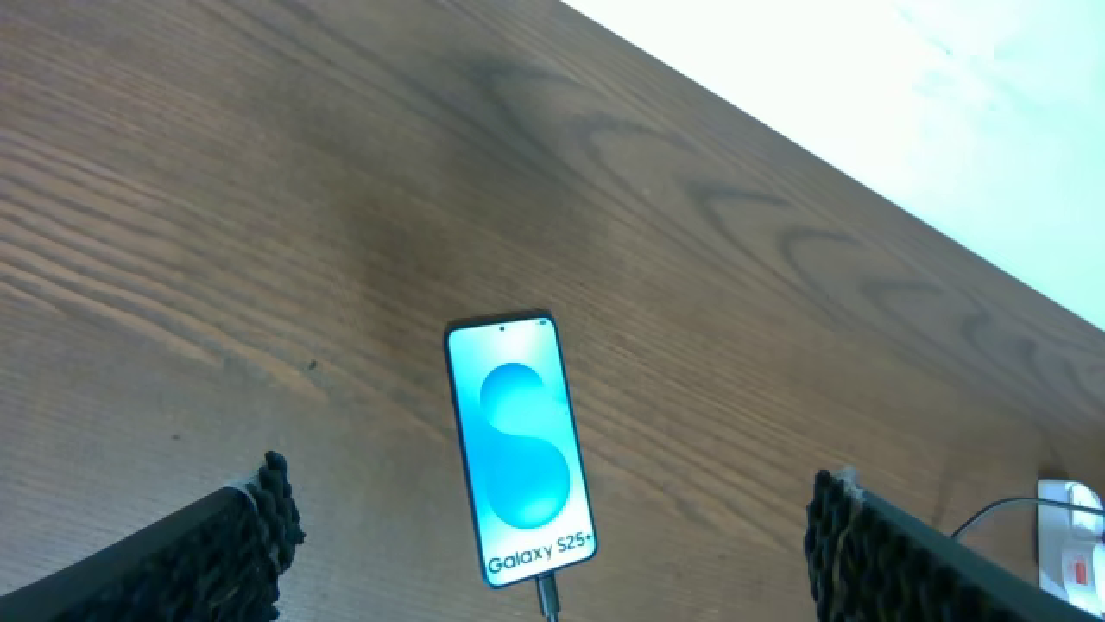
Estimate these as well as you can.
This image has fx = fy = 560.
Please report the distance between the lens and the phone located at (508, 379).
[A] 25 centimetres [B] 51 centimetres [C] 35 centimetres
[C] 35 centimetres

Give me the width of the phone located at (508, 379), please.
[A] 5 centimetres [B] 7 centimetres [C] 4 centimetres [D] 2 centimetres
[B] 7 centimetres

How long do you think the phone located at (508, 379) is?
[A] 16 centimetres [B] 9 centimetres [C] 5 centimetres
[A] 16 centimetres

